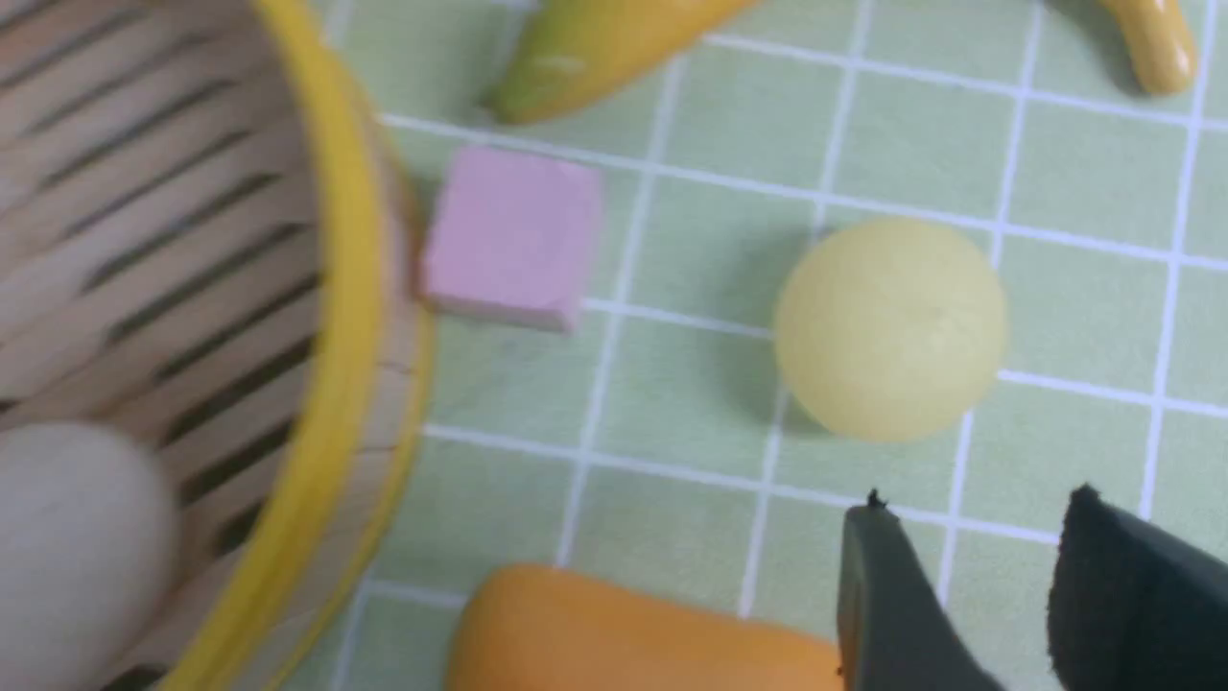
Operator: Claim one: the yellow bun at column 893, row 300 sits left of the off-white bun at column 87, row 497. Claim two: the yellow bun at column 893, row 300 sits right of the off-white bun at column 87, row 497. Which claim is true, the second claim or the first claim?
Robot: the second claim
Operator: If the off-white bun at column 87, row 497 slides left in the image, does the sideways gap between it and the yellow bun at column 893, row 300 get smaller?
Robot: no
